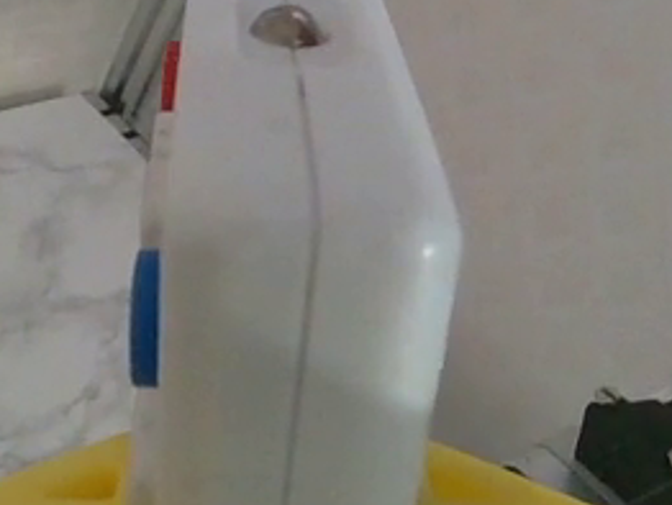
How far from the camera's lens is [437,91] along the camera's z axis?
0.71 metres

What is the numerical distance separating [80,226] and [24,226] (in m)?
0.04

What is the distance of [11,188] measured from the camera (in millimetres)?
686

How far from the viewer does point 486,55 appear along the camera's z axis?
68.7cm

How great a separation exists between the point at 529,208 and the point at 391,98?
2.141 feet

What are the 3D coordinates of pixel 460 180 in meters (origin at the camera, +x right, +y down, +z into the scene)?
(0.087, -0.052, 0.723)

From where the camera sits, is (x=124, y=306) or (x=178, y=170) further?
(x=124, y=306)

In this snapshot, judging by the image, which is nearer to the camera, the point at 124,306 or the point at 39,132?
the point at 124,306

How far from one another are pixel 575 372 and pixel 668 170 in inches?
6.28

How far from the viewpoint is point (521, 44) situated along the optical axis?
672 mm

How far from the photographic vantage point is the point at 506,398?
0.75m

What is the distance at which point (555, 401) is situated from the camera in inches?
28.84

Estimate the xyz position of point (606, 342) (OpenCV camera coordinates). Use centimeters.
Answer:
(18.1, 5.9, 69.7)

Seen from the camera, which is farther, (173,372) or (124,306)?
(124,306)

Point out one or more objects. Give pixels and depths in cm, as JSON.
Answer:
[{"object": "white remote control", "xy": [288, 342], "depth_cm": 5.3}]

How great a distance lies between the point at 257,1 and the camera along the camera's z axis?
0.233 feet

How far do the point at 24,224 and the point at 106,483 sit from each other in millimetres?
617

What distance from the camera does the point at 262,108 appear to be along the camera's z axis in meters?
0.06
